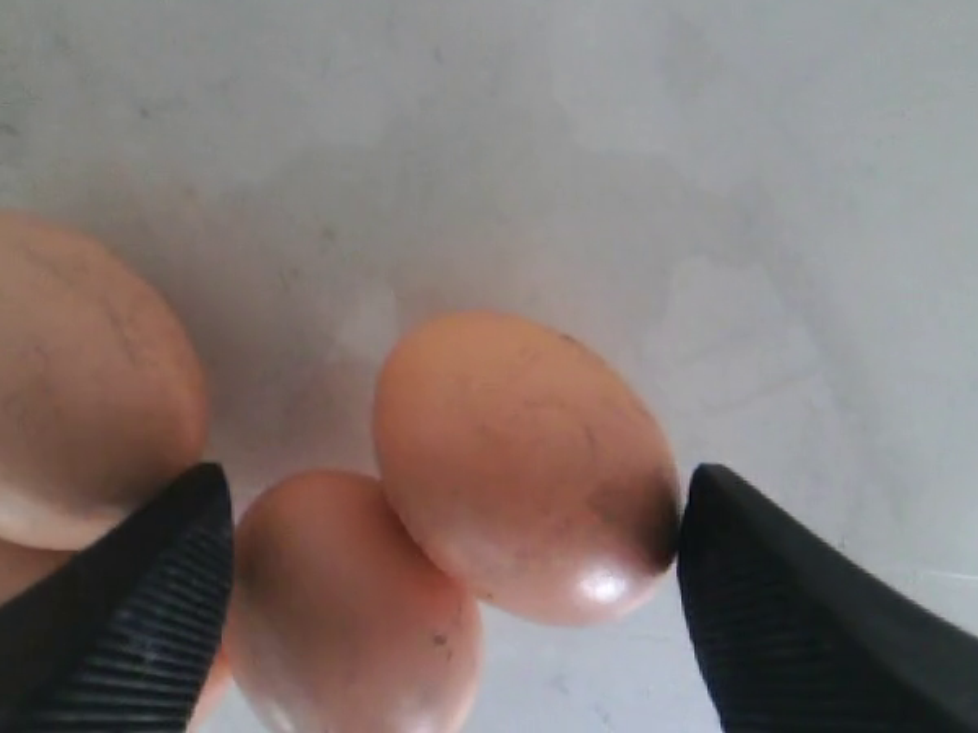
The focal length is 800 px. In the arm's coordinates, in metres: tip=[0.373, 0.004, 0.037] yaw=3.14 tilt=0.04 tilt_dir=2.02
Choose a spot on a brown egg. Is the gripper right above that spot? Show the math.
Brown egg: pixel (351, 636)
Going straight down, the gripper lands at: (463, 520)
Error right in the image ≈ -0.016 m
Error up in the image ≈ -0.013 m
Image right, in the arm's axes = (cos(yaw), sin(yaw)) = (cos(3.14), sin(3.14)) = (-1.000, 0.002)
Image up, in the arm's axes = (-sin(yaw), cos(yaw)) = (-0.002, -1.000)
Move = error right × image right + error up × image up = -0.016 × (-1.000, 0.002) + (-0.013) × (-0.002, -1.000) = (0.016, 0.013) m
Goal = tip + move = (0.373, 0.004) + (0.016, 0.013) = (0.389, 0.017) m
Length of the move = √(0.016² + 0.013²) = 0.021 m
Lined up (within 0.02 m)? 0.021 ≥ 0.02, so no
